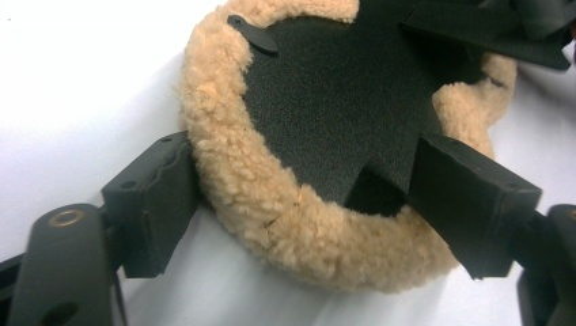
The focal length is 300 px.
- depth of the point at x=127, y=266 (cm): 6.7
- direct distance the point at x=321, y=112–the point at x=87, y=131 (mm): 82
